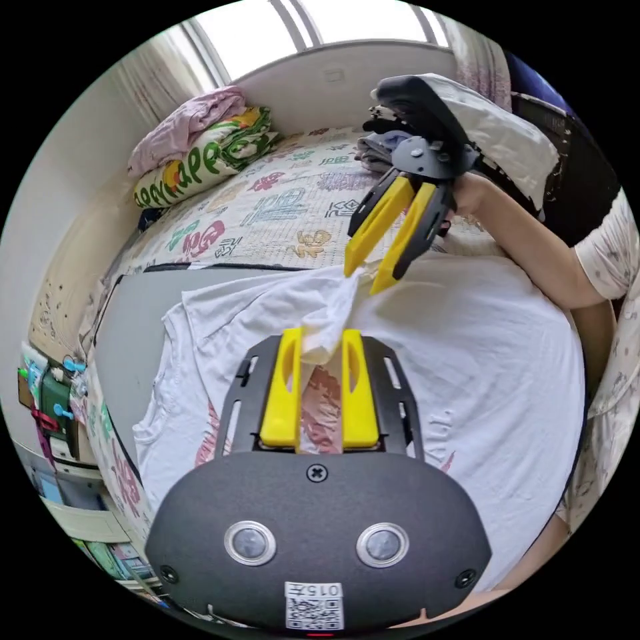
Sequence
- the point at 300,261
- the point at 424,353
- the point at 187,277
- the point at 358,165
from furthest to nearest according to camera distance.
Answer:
1. the point at 358,165
2. the point at 187,277
3. the point at 300,261
4. the point at 424,353

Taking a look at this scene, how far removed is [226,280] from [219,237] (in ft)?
0.89

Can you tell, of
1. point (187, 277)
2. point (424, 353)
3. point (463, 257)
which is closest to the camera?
point (424, 353)

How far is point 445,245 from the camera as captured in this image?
0.29 metres

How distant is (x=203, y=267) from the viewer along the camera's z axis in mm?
461

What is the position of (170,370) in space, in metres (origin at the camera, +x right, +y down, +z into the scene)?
(-0.340, 0.099, 0.333)

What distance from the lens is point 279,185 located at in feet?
1.95

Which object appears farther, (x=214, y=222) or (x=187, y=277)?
(x=214, y=222)

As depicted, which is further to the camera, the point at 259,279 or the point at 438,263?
the point at 259,279

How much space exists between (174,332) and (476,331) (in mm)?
590

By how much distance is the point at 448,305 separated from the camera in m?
0.23

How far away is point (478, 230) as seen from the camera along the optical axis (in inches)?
11.90

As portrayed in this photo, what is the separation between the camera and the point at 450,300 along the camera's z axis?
0.770 ft

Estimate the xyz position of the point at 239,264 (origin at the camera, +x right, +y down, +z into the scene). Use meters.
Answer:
(-0.199, -0.149, 0.413)

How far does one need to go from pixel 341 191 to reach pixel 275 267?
318 millimetres

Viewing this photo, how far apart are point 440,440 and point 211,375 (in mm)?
365

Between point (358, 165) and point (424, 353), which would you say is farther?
point (358, 165)

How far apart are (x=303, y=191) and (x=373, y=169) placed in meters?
0.24

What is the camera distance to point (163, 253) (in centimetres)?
67.9

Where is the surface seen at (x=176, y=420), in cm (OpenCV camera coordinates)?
(-29.4, 19.0, 28.2)

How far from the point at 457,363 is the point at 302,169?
0.86 m

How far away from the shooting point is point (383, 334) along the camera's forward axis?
9.59 inches

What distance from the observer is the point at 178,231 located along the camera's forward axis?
74.4 cm
